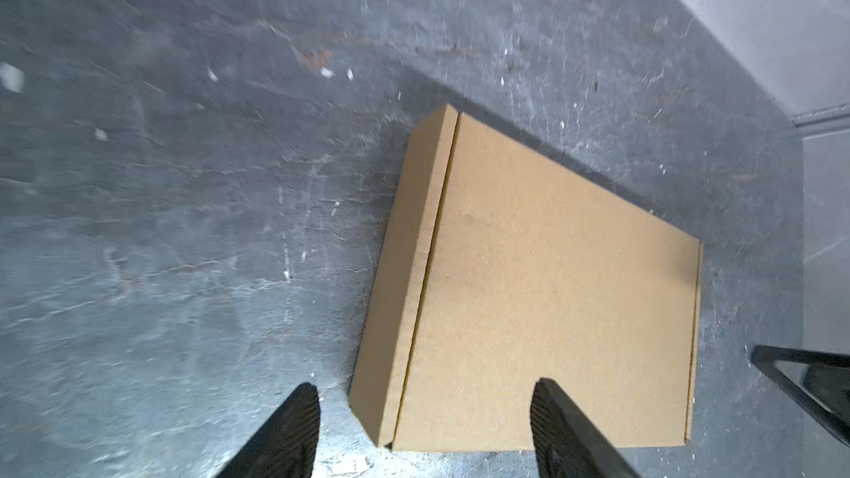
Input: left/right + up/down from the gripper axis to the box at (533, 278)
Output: Right: 6.4 cm, then down: 3.0 cm
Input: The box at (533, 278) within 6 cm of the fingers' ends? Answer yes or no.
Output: No
